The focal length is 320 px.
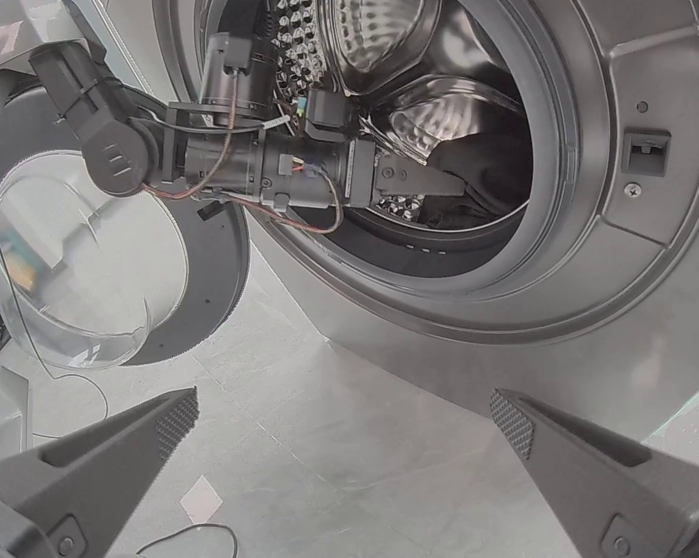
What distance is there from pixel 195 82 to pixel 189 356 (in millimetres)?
764

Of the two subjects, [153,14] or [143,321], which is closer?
[153,14]

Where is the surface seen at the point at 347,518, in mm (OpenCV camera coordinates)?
(-1, 384, 445)

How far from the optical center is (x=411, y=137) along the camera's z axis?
0.524 metres

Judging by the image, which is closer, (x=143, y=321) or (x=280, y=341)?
(x=143, y=321)

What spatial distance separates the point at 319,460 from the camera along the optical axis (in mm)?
529

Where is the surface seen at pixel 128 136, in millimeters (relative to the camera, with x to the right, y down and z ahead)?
(-152, -94, 172)

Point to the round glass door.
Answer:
(79,278)

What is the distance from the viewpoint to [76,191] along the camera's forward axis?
0.905 ft

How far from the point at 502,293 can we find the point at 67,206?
0.458 metres

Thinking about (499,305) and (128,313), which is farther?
(128,313)

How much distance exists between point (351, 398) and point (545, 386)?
0.373 m

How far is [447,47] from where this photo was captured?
1.120ft

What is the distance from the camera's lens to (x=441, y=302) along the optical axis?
0.308m

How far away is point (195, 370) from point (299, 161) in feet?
2.517

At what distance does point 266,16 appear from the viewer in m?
0.216

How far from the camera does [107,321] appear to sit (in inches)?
13.72

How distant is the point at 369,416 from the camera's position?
55.6cm
